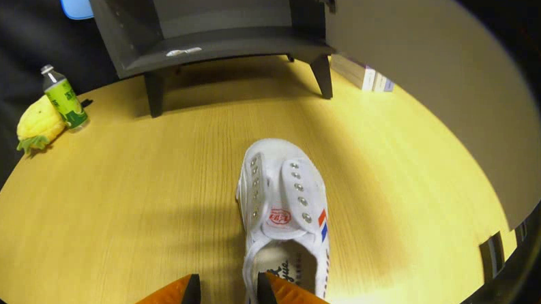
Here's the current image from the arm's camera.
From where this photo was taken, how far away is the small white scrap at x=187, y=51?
~32.7cm
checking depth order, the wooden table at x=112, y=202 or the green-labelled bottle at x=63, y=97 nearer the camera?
the wooden table
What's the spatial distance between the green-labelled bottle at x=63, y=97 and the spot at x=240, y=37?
~40.4cm
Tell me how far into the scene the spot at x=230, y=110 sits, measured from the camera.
~39.8cm
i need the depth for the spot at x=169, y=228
~21.5cm
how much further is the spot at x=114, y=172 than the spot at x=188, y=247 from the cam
~8.1cm
